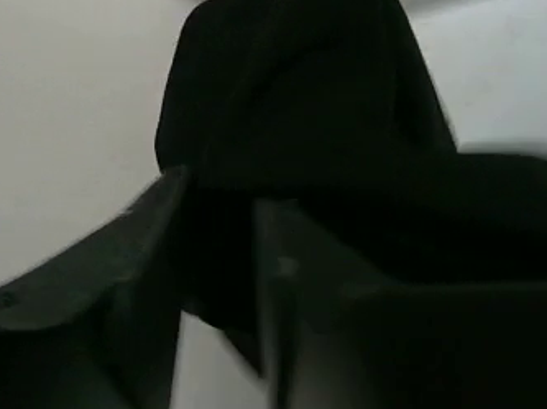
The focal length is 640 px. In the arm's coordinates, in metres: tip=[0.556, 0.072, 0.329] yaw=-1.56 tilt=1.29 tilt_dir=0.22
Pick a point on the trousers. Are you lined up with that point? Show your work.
Trousers: at (293, 94)
Where the gripper would land, going straight down: (218, 182)
Gap right in the image ~ 0.017 m
Gap up in the image ~ 0.020 m
Image right, in the arm's axes = (cos(yaw), sin(yaw)) = (cos(-1.56), sin(-1.56)) = (0.011, -1.000)
Image up, in the arm's axes = (-sin(yaw), cos(yaw)) = (1.000, 0.011)
Move = gap right * image right + gap up * image up = 0.017 * (0.011, -1.000) + 0.020 * (1.000, 0.011) = (0.020, -0.017) m
Target = tip + move = (0.556, 0.072) + (0.020, -0.017) = (0.576, 0.055) m
Length of the move = sqrt(0.020**2 + (-0.017)**2) = 0.026 m
Lined up (within 0.02 m)? 0.026 >= 0.02, so no
